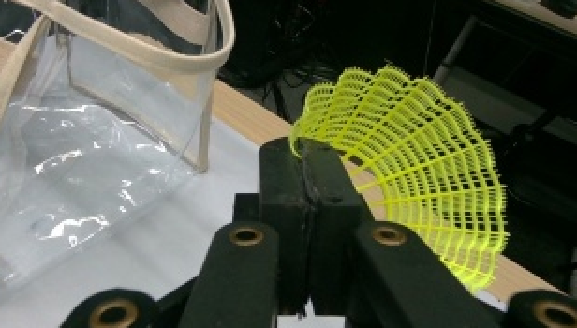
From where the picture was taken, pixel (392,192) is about 157mm away.
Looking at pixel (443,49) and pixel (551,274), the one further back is pixel (443,49).
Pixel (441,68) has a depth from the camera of 1524mm.
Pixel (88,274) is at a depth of 299mm.
